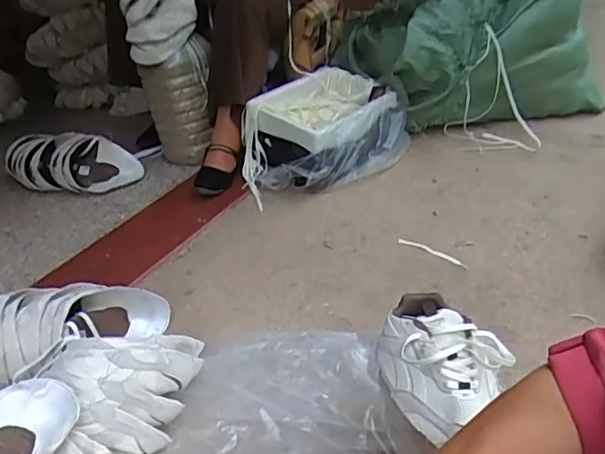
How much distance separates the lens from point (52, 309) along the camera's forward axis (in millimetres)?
912

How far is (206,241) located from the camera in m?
1.262

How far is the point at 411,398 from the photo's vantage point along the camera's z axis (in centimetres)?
68.9

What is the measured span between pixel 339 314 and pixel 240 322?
18.8 centimetres

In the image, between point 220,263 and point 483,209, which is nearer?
point 220,263

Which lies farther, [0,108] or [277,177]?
[0,108]

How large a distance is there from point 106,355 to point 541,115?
1.383m

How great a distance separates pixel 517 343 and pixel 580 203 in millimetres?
508

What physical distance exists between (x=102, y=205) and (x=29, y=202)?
0.720 feet

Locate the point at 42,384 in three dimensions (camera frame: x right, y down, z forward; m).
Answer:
(-0.349, 0.212, 0.778)

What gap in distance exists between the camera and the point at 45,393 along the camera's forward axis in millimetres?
774

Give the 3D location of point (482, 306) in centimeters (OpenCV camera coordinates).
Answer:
(34.1, 15.0, 109.0)

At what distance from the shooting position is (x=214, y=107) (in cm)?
144.0

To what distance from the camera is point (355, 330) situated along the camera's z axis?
3.519 ft

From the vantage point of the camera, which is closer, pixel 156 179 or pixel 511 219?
pixel 511 219

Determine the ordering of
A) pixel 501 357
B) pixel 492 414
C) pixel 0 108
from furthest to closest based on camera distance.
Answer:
pixel 0 108, pixel 501 357, pixel 492 414

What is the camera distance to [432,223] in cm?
132.3

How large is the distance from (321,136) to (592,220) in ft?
2.088

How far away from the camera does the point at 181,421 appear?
891mm

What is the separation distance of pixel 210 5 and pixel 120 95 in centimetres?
70.8

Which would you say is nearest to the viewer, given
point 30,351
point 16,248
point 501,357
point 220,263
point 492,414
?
point 492,414

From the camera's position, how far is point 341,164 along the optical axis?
1.351 m

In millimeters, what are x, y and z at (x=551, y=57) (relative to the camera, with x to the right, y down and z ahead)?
(682, -463, 1568)
